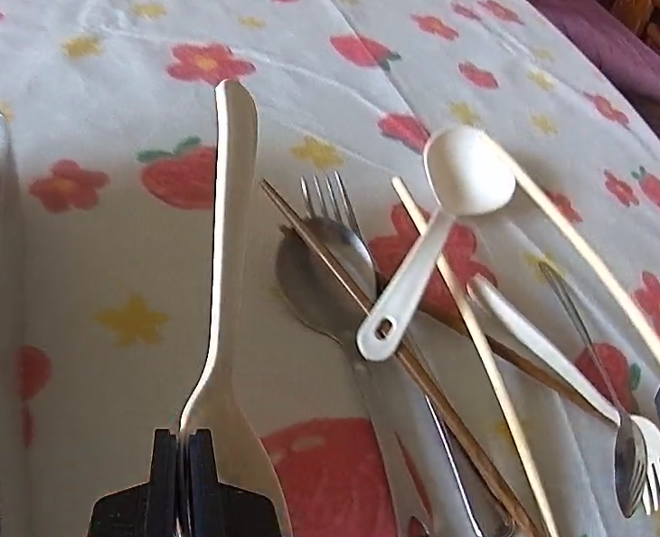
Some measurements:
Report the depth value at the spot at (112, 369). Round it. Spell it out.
nineteen centimetres
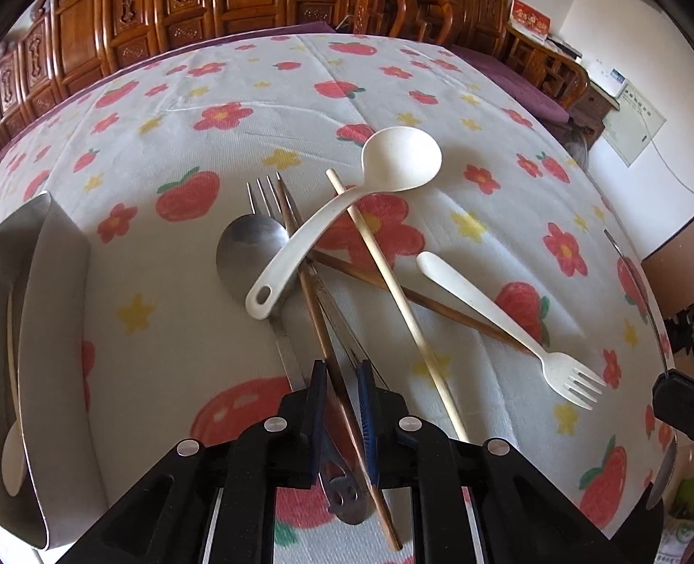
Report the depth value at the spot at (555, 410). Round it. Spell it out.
thirteen centimetres
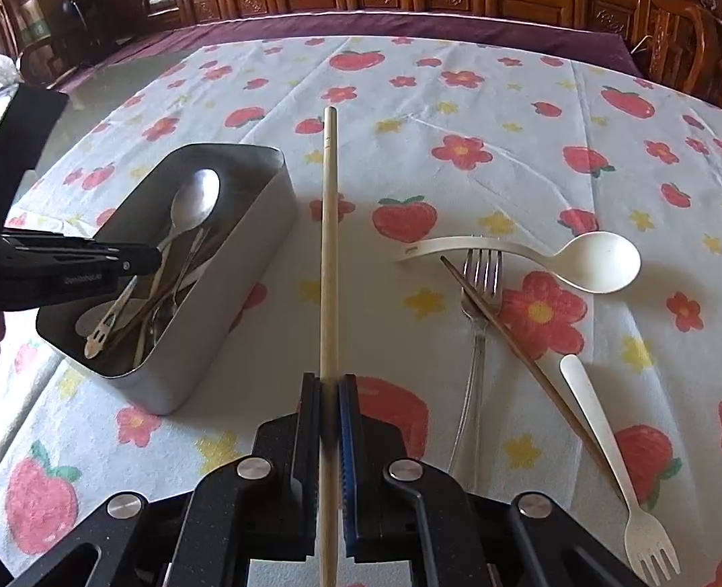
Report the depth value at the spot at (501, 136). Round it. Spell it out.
thirty-seven centimetres
